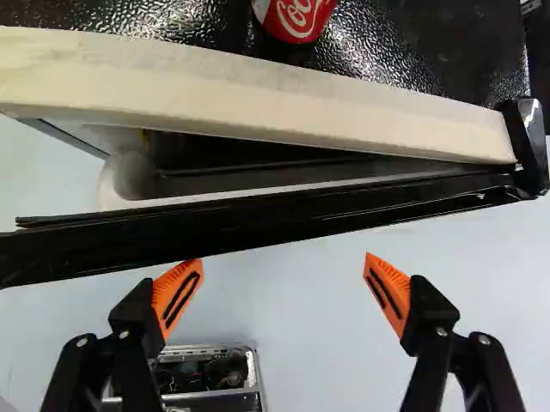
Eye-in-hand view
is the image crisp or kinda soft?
A bit soft and low-res
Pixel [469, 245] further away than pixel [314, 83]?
Yes.
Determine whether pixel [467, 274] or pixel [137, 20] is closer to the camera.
Pixel [137, 20].
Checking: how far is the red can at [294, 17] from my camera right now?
12.7 centimeters.
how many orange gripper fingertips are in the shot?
There are two orange fingertips.
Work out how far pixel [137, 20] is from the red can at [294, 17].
10.0 centimeters.
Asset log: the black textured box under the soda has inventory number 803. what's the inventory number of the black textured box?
Its inventory number is 803.
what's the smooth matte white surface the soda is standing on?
It's actually black, textured and shiny
